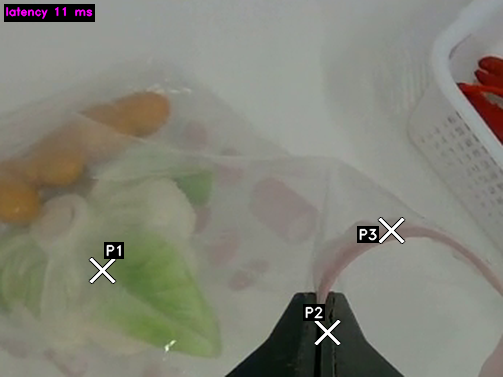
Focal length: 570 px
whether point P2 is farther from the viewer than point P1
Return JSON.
{"result": false}
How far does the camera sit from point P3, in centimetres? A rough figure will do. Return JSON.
{"result_cm": 44}
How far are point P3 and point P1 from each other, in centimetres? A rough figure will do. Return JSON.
{"result_cm": 23}
